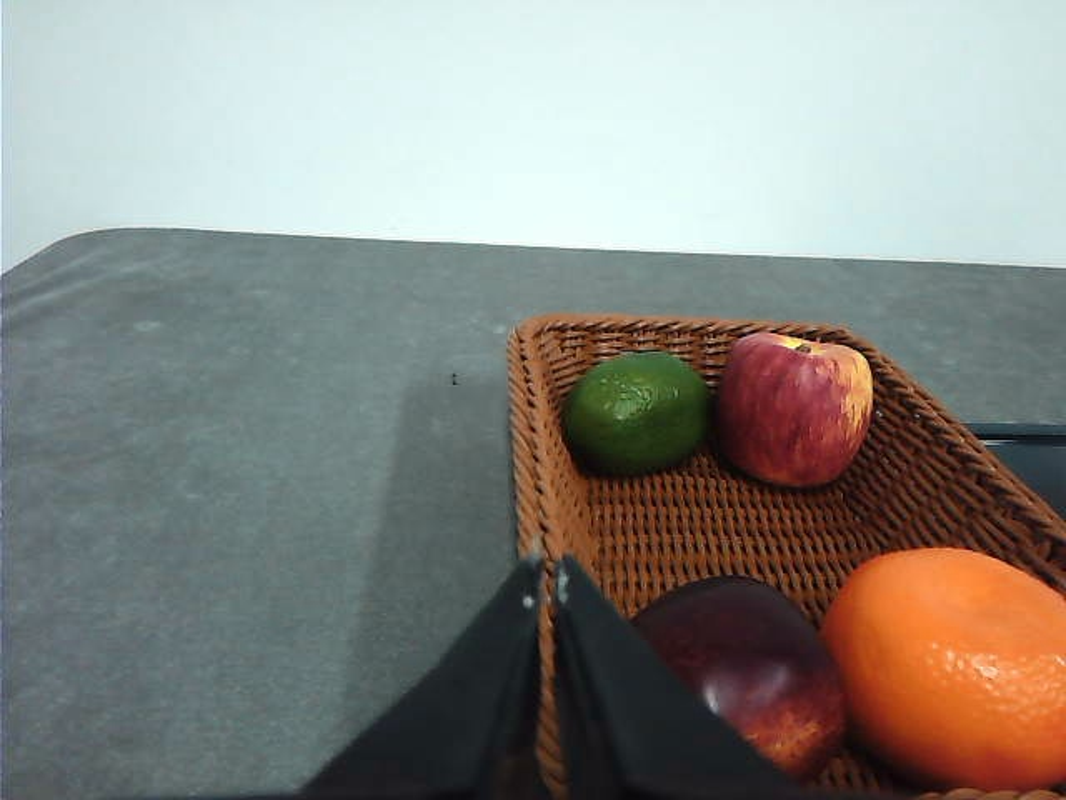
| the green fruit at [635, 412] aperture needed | 2.7 inches. |
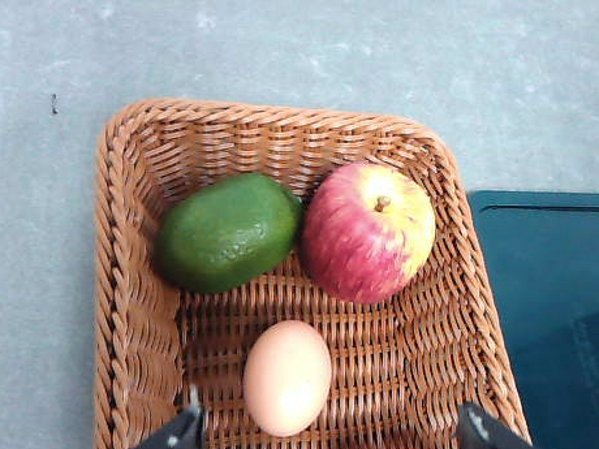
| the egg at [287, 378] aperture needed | 1.7 inches. |
